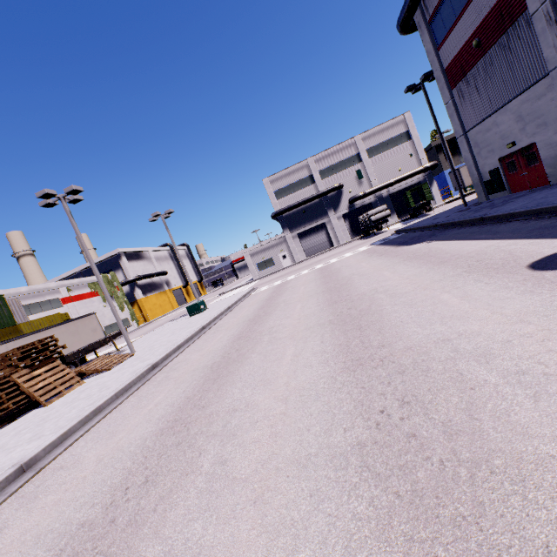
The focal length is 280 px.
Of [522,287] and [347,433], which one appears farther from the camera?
[522,287]

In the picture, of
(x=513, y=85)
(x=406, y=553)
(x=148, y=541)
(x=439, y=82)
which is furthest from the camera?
(x=439, y=82)

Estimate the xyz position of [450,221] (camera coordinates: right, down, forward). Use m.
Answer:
(10.14, -3.36, 16.42)

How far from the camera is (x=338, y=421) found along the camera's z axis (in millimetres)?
3564

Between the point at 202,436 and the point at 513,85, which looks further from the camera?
the point at 513,85

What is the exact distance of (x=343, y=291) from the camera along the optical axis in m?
11.1

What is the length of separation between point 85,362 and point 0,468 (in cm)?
2421

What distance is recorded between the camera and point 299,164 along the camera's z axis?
45781 mm

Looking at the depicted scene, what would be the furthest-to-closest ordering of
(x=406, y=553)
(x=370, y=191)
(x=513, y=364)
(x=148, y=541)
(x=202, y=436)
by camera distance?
(x=370, y=191)
(x=202, y=436)
(x=513, y=364)
(x=148, y=541)
(x=406, y=553)

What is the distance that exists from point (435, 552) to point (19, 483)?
750 cm

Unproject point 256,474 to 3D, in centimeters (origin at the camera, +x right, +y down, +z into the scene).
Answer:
(-26, 228, 324)

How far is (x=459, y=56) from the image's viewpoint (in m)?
17.2

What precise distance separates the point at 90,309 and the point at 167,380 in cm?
4404

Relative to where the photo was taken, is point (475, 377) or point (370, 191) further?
point (370, 191)

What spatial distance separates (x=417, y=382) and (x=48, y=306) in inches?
1876

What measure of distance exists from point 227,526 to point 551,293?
18.5ft

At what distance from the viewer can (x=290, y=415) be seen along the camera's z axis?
13.5 ft

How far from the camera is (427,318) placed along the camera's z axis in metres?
5.48

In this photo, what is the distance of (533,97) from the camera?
13.7 meters

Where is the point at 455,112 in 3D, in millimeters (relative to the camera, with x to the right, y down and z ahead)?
(12232, -11450, 19234)

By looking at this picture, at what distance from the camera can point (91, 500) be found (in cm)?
406

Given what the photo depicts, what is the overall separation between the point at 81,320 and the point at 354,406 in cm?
2688

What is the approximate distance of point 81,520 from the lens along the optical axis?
3713mm
